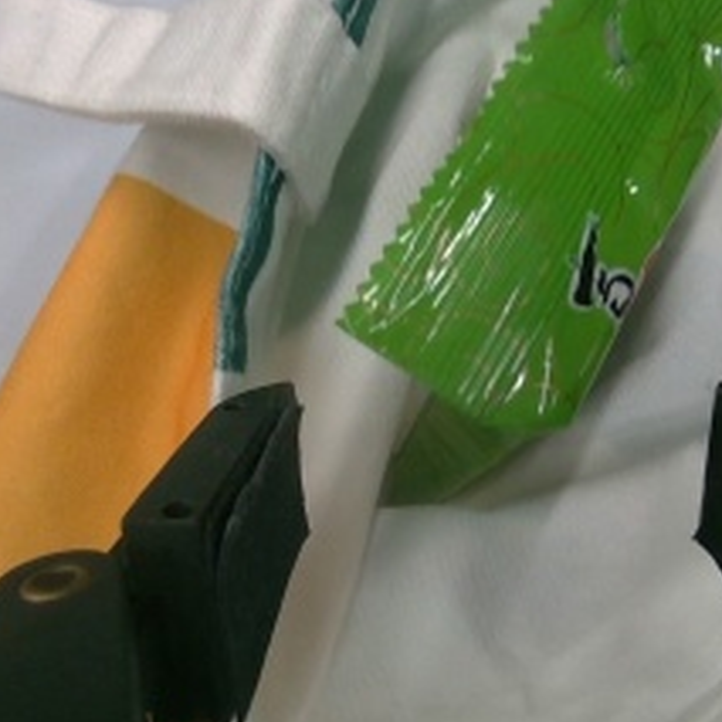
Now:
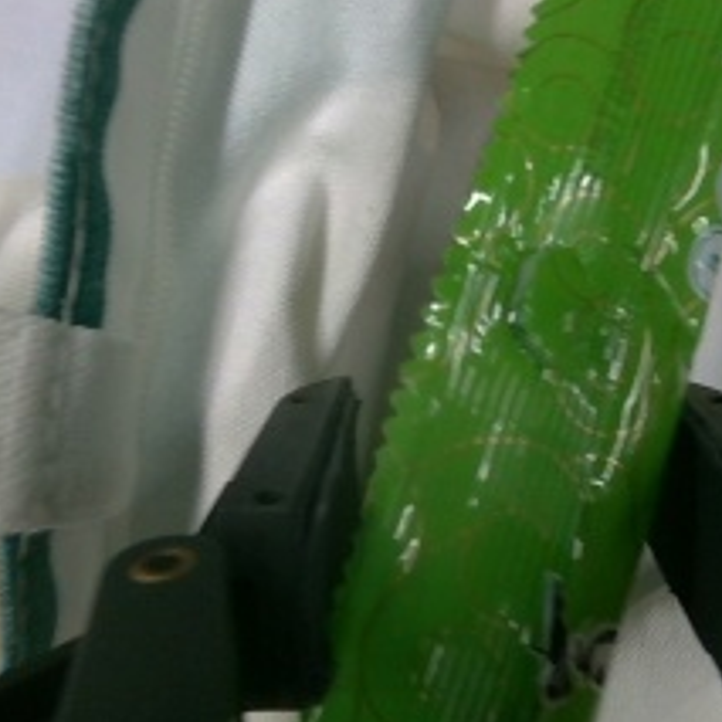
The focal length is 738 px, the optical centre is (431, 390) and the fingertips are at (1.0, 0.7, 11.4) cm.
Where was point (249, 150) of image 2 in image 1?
[447, 11]
